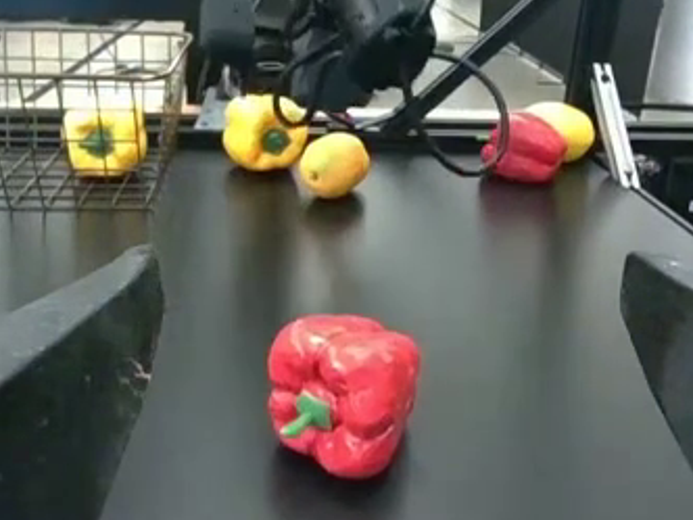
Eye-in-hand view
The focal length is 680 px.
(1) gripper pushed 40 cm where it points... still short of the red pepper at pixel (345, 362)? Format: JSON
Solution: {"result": false}
